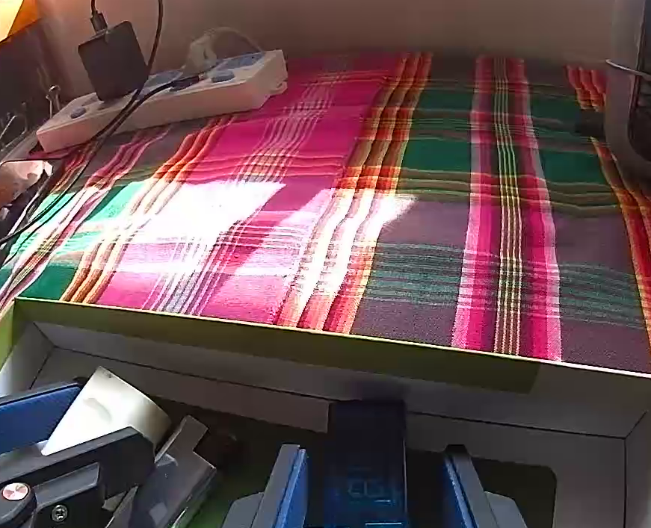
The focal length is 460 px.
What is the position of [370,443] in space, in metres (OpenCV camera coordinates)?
(0.012, 0.047, 0.115)

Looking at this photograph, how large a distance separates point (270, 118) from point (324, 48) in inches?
5.89

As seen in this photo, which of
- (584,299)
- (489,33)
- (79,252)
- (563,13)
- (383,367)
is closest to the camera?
(383,367)

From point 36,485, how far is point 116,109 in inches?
13.78

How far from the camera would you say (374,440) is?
0.379 ft

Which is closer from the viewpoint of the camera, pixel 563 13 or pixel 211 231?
pixel 211 231

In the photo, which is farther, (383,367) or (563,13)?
(563,13)

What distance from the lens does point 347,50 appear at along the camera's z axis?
1.344ft

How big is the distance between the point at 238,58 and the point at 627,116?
1.008 ft

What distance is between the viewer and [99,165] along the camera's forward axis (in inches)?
13.17

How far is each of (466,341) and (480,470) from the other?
0.162 feet

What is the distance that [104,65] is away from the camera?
360 millimetres

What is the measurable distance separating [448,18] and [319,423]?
14.35 inches

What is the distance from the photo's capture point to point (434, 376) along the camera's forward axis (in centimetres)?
11.6

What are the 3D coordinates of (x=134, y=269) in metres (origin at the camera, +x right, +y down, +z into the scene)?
(-0.096, 0.000, 0.219)

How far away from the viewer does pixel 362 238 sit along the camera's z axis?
0.663ft

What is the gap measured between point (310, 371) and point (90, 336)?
95 mm

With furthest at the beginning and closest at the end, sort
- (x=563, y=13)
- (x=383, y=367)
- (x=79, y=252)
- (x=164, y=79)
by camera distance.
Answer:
(x=164, y=79) > (x=563, y=13) > (x=79, y=252) > (x=383, y=367)

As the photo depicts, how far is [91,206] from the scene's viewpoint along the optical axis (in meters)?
0.28

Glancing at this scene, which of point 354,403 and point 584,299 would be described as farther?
point 584,299

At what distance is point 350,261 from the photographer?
0.19 meters

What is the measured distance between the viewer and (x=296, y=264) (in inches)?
7.79

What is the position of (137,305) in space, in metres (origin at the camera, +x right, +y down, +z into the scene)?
(-0.087, 0.017, 0.200)
